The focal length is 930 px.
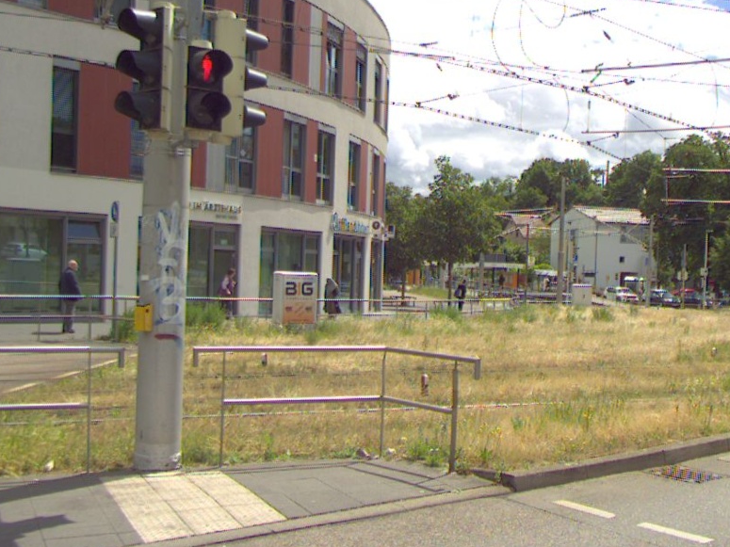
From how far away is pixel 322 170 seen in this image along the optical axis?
3586 cm

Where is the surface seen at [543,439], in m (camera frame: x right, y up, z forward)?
(1.52, -1.36, 7.87)

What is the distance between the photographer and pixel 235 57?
21.3 ft

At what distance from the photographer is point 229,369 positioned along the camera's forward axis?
44.0 feet

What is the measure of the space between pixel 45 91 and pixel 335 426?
18786 millimetres

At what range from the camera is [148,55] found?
6.27m

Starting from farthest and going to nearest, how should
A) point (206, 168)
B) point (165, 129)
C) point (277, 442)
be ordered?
point (206, 168) → point (277, 442) → point (165, 129)

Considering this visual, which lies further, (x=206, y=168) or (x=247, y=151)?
(x=247, y=151)

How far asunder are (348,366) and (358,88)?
26961 millimetres

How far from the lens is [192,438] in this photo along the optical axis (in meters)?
7.84

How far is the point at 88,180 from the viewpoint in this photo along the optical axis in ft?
83.6

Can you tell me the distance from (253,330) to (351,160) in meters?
19.7

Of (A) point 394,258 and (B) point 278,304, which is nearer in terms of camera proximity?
(B) point 278,304

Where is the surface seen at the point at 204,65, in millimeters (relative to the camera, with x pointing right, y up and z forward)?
(-1048, 1309, 6126)

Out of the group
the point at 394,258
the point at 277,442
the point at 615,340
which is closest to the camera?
the point at 277,442

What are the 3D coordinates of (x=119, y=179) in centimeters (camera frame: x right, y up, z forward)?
(-689, 254, 2626)

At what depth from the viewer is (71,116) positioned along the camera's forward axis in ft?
82.7

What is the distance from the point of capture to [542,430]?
8102mm

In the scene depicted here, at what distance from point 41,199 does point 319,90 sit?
13.1 meters

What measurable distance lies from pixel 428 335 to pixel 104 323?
924cm

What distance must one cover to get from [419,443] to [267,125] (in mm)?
25002

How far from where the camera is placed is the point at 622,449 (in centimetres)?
758

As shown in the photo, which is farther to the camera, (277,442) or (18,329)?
(18,329)
